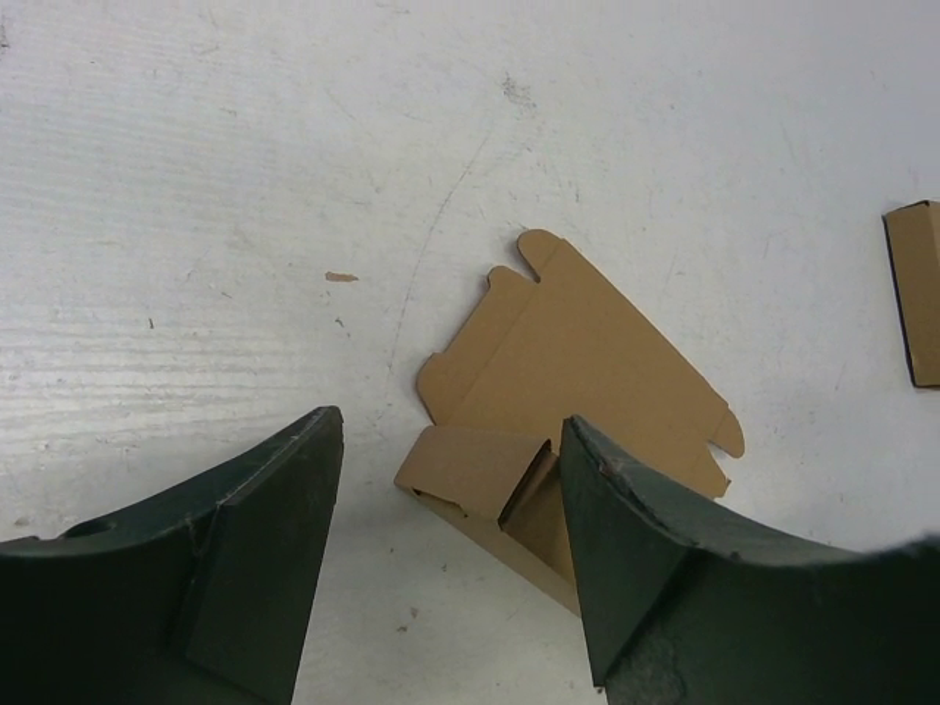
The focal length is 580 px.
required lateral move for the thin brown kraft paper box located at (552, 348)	Right.
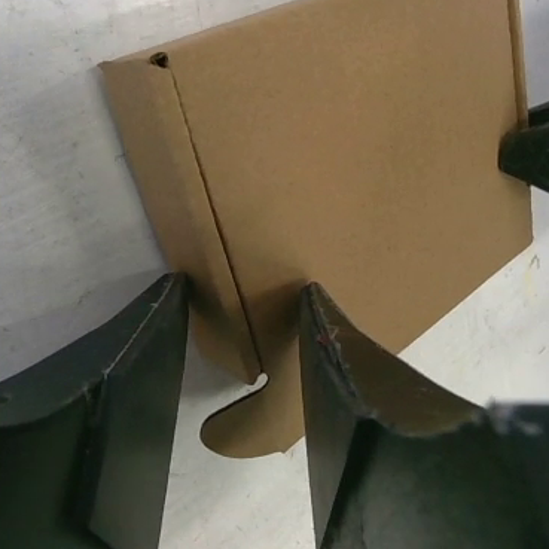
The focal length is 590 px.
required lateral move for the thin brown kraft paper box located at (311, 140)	Right.
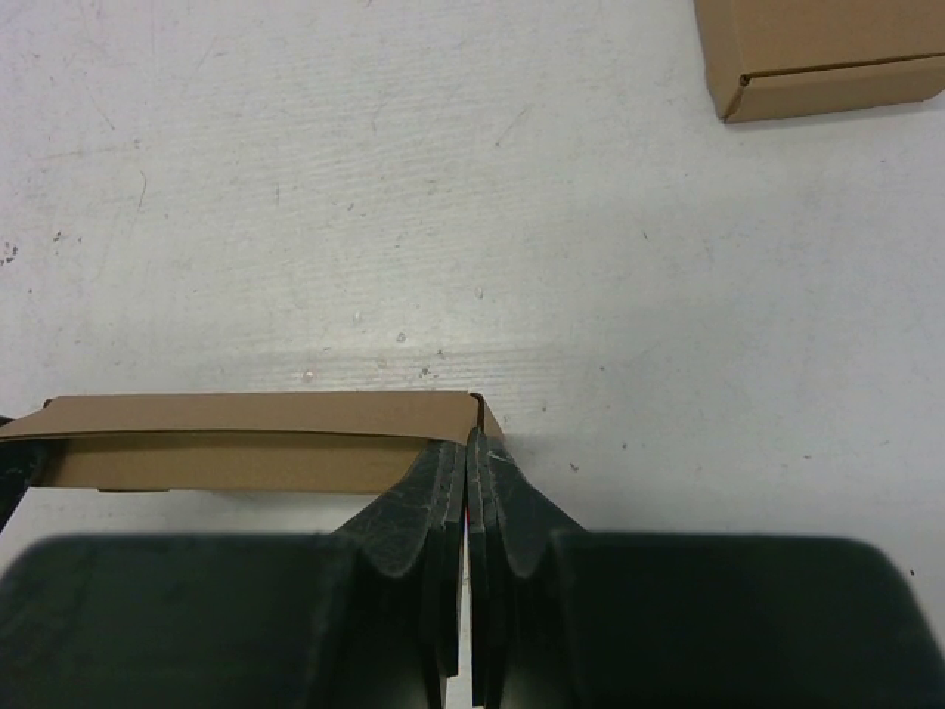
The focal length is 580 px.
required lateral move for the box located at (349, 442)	Left.
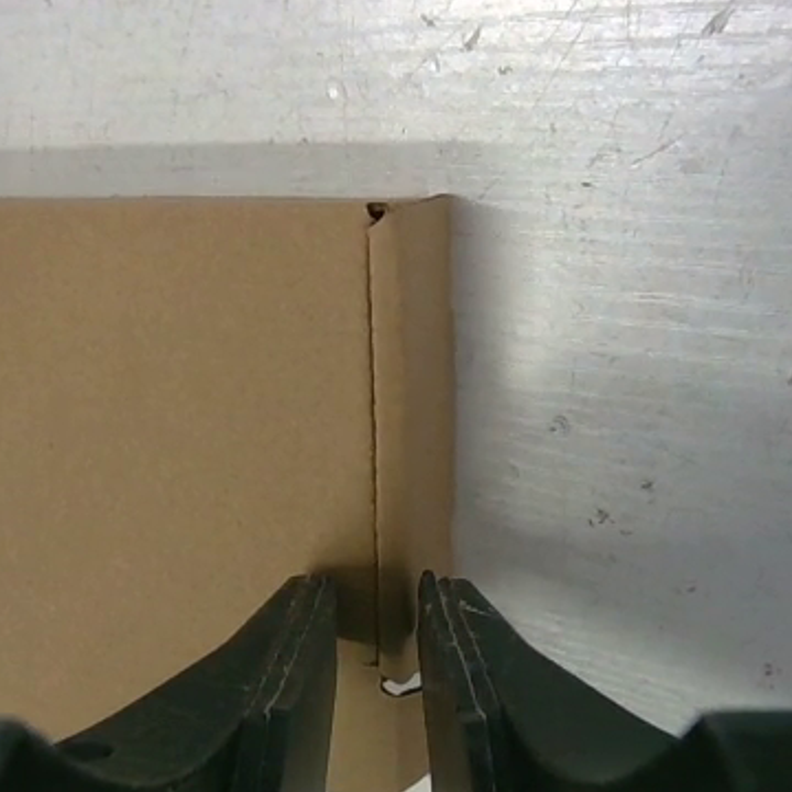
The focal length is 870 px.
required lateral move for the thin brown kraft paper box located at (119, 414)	Left.
